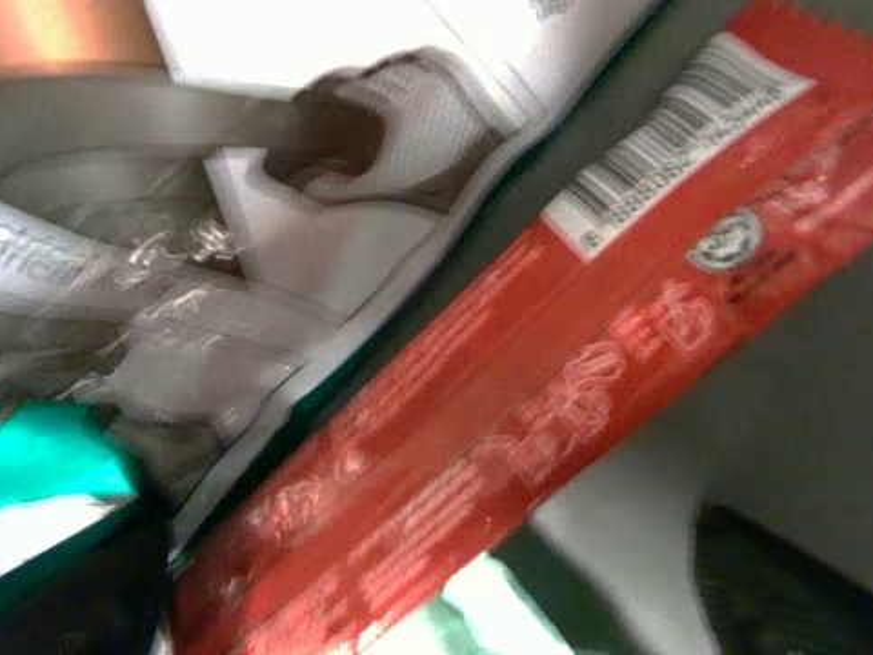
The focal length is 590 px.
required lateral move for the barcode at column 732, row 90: right
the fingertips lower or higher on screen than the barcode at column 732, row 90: lower
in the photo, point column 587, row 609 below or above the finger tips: below
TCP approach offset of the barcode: 5 mm
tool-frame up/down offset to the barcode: up 67 mm
